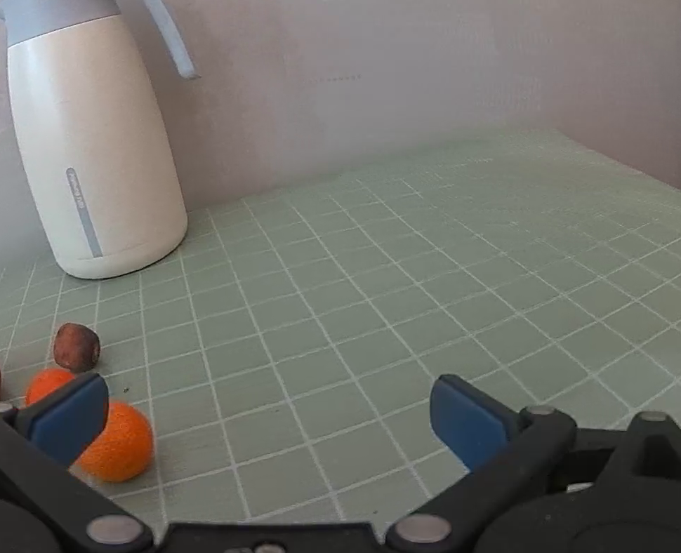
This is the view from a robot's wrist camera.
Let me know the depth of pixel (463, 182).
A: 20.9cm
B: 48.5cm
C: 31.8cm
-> B: 48.5cm
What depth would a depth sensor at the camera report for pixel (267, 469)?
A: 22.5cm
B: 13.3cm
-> A: 22.5cm
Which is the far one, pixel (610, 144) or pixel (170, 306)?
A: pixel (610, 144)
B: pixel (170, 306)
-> A: pixel (610, 144)
